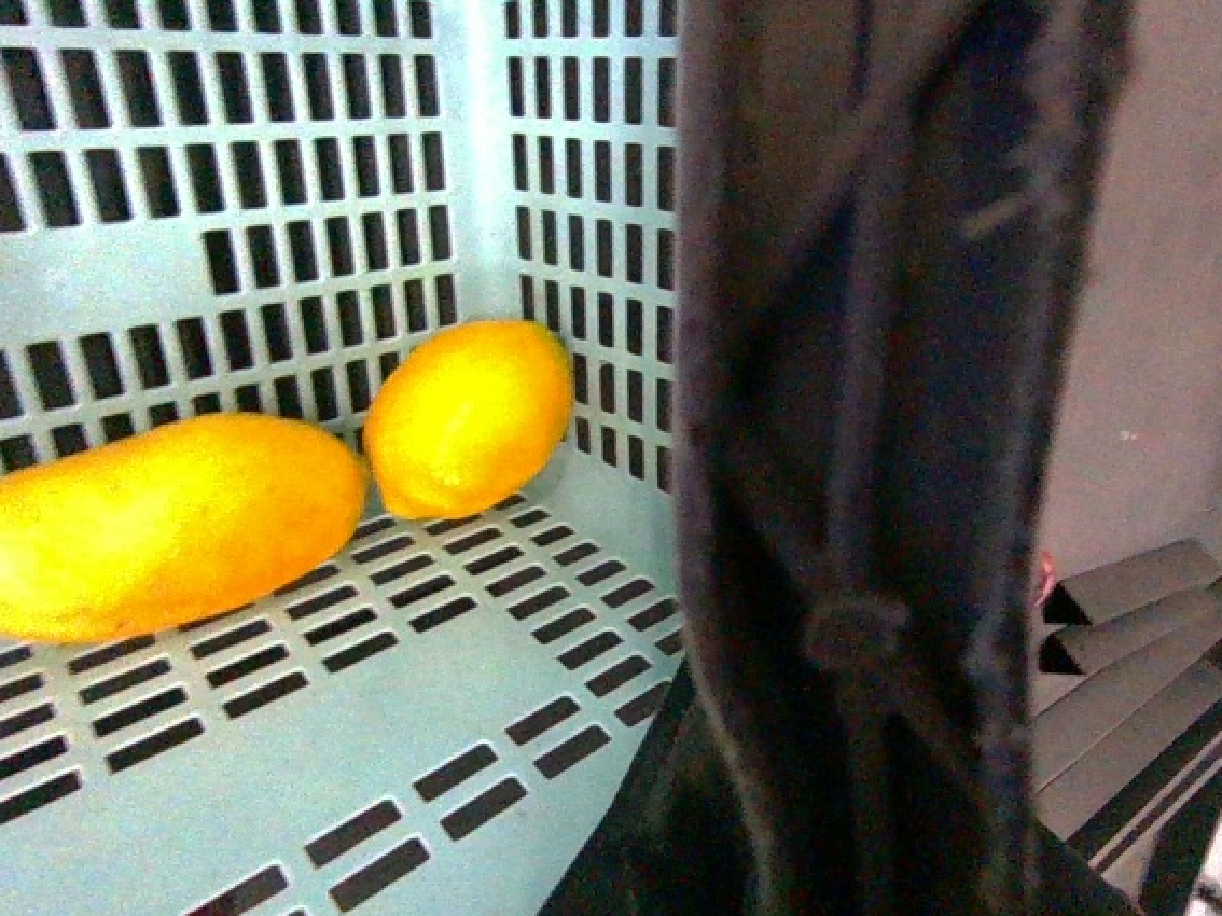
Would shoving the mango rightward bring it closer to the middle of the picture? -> yes
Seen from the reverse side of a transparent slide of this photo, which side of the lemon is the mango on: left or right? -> right
